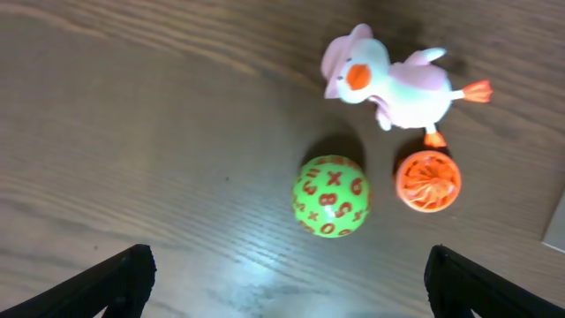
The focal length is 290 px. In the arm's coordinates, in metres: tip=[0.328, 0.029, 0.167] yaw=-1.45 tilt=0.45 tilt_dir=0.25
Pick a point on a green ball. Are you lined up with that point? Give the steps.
Green ball: pixel (331, 194)
Where the gripper would land: (293, 201)
Gap right in the picture ≈ 0.028 m
Gap up in the picture ≈ 0.008 m
Picture right, in the arm's axes = (cos(yaw), sin(yaw)) = (cos(-1.45), sin(-1.45)) = (0.121, -0.993)
Picture up, in the arm's axes = (-sin(yaw), cos(yaw)) = (0.993, 0.121)
Move = gap right · picture right + gap up · picture up = 0.028 · (0.121, -0.993) + 0.008 · (0.993, 0.121) = (0.011, -0.027) m
Goal = tip + move = (0.328, 0.029) + (0.011, -0.027) = (0.339, 0.002) m
Length of the move = √(0.011² + (-0.027)²) = 0.029 m
Lined up (within 0.02 m)? 0.029 ≥ 0.02, so no
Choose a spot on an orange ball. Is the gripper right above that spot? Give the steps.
Orange ball: pixel (427, 180)
Where the gripper would land: (293, 201)
Gap right in the picture ≈ 0.111 m
Gap up in the picture ≈ 0.016 m
Picture right, in the arm's axes = (cos(yaw), sin(yaw)) = (cos(-1.45), sin(-1.45)) = (0.121, -0.993)
Picture up, in the arm's axes = (-sin(yaw), cos(yaw)) = (0.993, 0.121)
Move = gap right · picture right + gap up · picture up = 0.111 · (0.121, -0.993) + 0.016 · (0.993, 0.121) = (0.029, -0.108) m
Goal = tip + move = (0.328, 0.029) + (0.029, -0.108) = (0.357, -0.079) m
Length of the move = √(0.029² + (-0.108)²) = 0.112 m
Lined up (within 0.02 m)? 0.112 ≥ 0.02, so no
